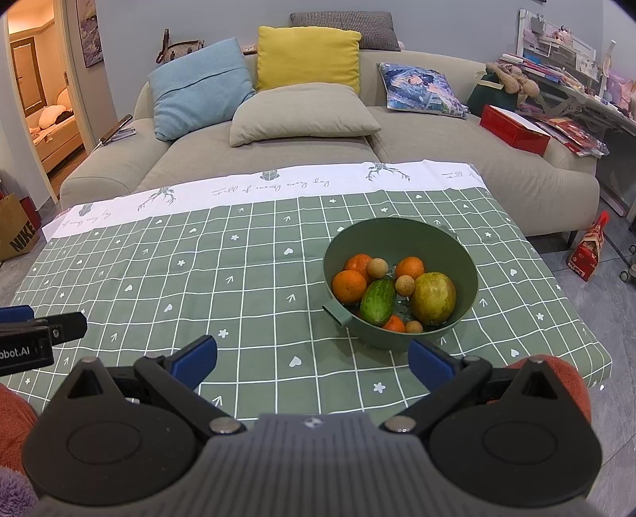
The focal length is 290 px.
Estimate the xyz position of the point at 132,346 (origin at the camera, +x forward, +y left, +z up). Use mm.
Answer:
(363, 262, -115)

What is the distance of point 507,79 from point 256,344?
1.359m

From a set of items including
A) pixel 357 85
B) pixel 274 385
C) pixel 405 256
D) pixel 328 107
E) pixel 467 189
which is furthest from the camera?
pixel 357 85

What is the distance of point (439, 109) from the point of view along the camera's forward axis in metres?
0.989

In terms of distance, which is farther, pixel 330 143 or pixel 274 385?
pixel 330 143

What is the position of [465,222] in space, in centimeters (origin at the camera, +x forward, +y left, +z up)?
(53.2, -30.1, 8.9)

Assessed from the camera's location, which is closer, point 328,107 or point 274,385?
point 274,385

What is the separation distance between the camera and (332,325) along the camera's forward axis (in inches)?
15.12

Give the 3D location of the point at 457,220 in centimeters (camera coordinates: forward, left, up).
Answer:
(53.7, -28.5, 9.2)

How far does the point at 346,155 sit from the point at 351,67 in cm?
60.7

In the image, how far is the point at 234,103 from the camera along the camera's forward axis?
1018 mm

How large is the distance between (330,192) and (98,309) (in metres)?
0.516

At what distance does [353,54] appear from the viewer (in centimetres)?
102.7

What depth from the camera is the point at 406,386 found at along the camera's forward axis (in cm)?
31.2

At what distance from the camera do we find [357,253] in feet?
1.386

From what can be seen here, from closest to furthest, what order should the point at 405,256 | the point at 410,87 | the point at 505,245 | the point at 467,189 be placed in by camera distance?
1. the point at 405,256
2. the point at 505,245
3. the point at 467,189
4. the point at 410,87

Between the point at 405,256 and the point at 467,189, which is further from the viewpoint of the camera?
the point at 467,189

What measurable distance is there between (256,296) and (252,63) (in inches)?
44.86

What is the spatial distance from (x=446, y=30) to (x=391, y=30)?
0.358 m

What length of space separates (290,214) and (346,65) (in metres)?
0.890

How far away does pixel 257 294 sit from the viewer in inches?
16.94

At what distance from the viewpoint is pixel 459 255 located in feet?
1.202

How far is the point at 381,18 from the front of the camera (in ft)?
3.446
